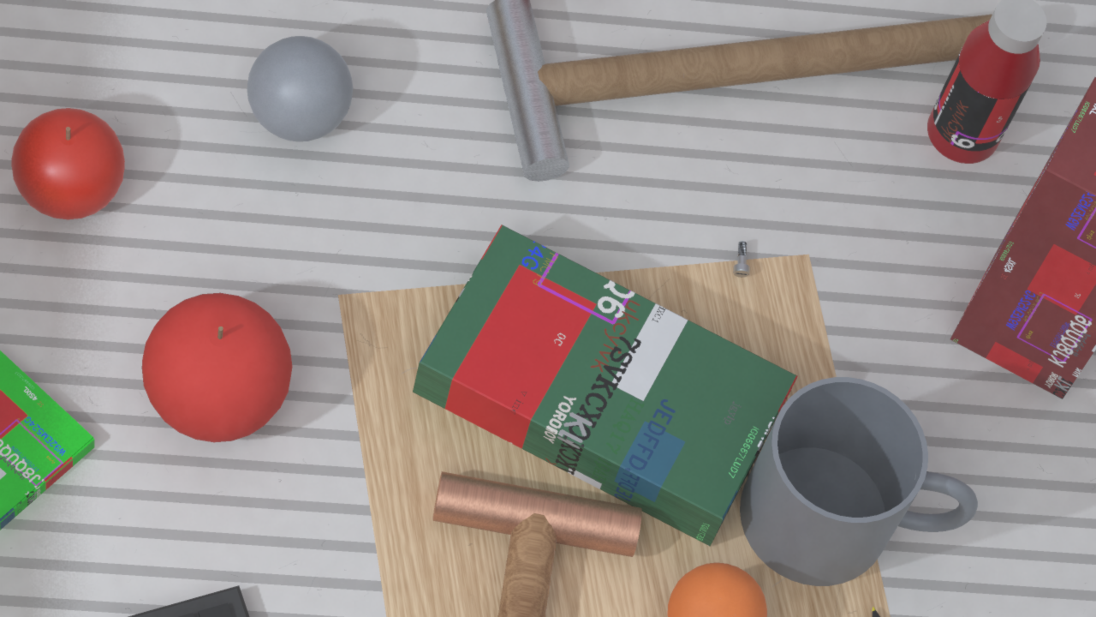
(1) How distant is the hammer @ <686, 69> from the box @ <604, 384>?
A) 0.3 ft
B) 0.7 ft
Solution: B)
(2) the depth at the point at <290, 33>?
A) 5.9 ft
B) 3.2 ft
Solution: A)
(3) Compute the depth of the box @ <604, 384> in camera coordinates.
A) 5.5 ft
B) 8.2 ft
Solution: A)
